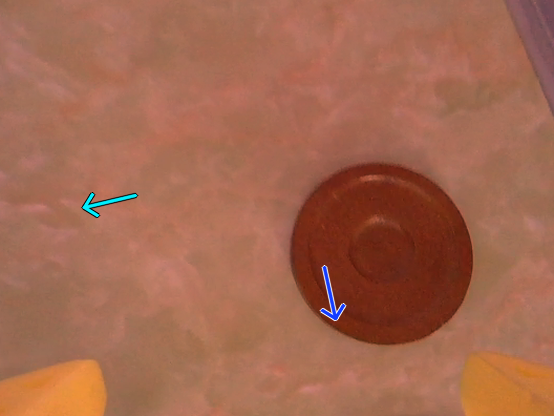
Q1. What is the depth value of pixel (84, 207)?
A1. Looks like 25.5 cm.

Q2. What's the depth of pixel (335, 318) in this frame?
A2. 23.7 cm, roughly.

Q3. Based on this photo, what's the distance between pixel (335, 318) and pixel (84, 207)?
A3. About 16.9 cm, straight-line.

